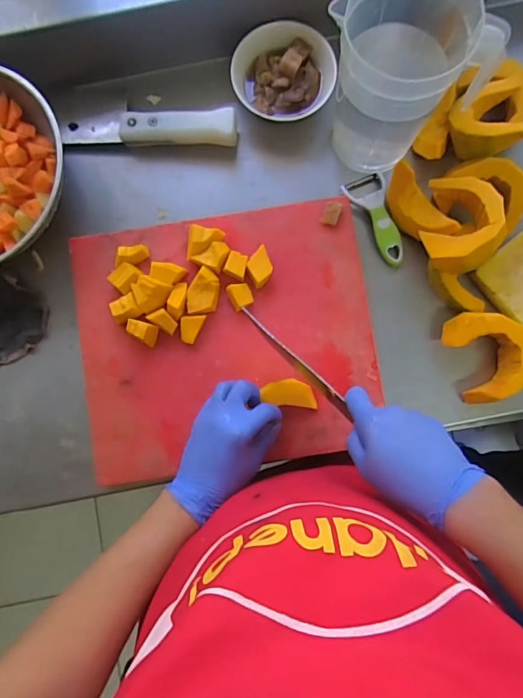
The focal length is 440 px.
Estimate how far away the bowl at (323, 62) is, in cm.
62.1
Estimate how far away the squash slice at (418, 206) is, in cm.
59.3
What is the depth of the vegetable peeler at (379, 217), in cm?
61.3
